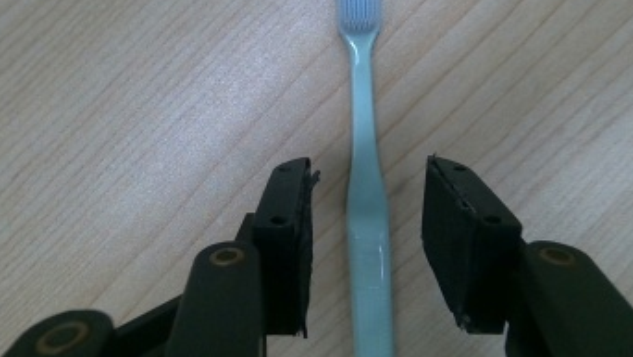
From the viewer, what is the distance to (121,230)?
0.433 ft

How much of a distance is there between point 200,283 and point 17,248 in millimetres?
107

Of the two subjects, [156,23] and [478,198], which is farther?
[156,23]

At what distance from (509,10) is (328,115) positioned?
6.1 cm

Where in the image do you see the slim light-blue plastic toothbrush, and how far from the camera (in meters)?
(365, 215), 0.121 meters

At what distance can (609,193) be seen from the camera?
121 mm

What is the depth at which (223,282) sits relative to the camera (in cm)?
6.5

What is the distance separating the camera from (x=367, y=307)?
0.126 m

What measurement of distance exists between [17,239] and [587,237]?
0.184 metres

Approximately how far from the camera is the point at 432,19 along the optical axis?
0.114m

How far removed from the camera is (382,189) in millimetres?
120

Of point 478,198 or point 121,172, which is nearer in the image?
point 478,198

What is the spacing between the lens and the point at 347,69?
0.388 ft

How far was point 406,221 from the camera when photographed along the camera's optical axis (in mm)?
126

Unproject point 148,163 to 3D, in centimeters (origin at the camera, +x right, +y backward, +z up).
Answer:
(-5.2, -12.7, 0.5)

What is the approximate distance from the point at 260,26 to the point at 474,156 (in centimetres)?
7.5

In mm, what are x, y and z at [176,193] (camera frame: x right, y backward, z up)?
(-44, -128, -5)
